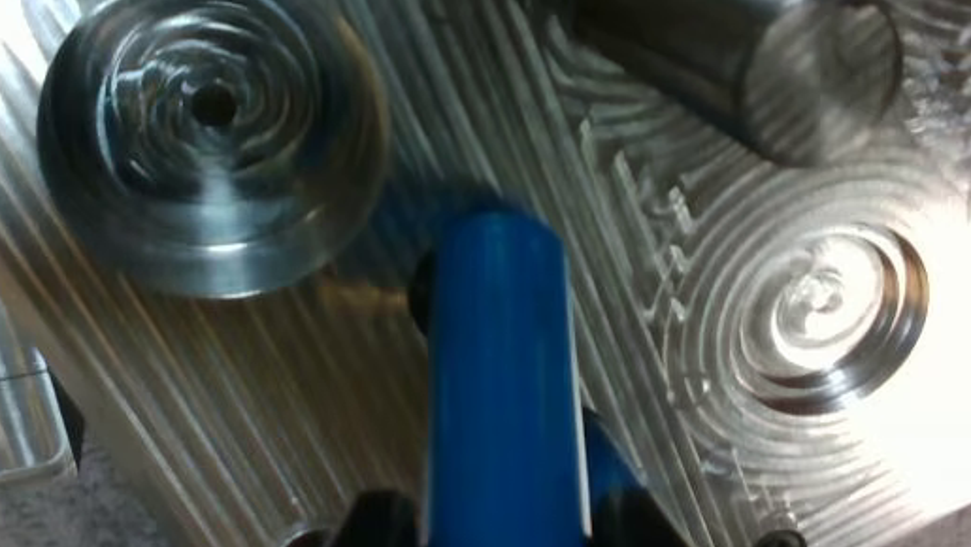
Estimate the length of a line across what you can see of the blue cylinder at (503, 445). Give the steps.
Actual size ≈ 1.5 cm
Opposite edges: (432, 445), (579, 445)
Size in pixels = 579 − 432 = 147 px
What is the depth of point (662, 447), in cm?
17.0
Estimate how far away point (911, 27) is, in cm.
15.3
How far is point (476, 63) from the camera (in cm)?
14.1
